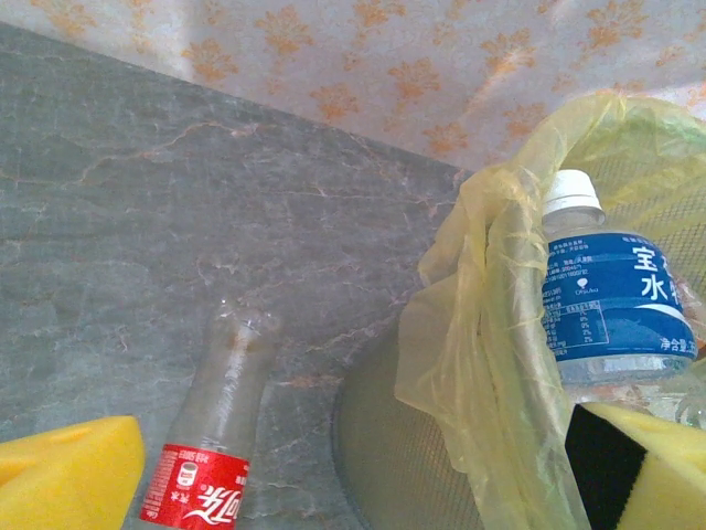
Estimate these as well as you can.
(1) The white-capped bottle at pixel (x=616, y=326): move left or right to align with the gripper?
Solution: Left.
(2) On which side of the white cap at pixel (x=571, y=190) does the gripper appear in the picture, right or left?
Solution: Left.
